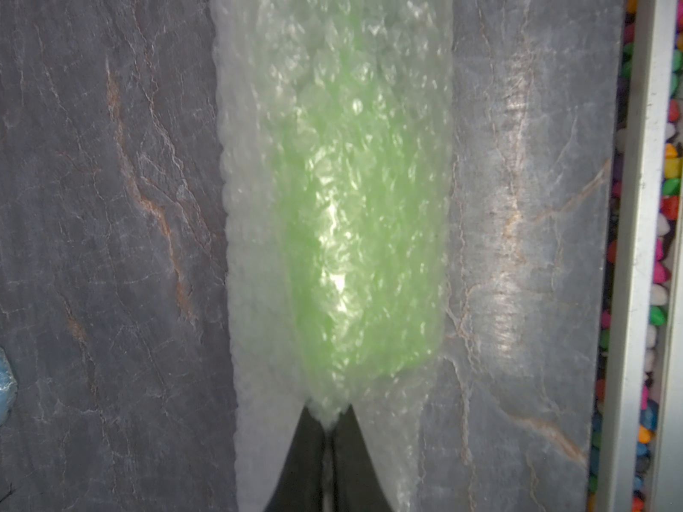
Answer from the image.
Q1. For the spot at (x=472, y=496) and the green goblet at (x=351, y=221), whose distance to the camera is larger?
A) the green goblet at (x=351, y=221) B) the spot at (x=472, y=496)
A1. B) the spot at (x=472, y=496)

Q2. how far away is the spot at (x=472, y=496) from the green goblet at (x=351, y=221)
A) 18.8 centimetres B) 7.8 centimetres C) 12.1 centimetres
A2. A) 18.8 centimetres

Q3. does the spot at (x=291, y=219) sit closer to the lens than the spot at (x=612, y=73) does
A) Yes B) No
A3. A) Yes

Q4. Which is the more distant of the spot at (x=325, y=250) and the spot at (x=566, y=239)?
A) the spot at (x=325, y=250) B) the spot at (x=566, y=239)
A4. B) the spot at (x=566, y=239)

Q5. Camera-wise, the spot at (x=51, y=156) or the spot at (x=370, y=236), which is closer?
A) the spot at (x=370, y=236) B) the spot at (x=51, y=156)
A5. A) the spot at (x=370, y=236)

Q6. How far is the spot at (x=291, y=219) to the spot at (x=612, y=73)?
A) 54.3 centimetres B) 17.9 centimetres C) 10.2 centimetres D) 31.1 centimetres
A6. B) 17.9 centimetres

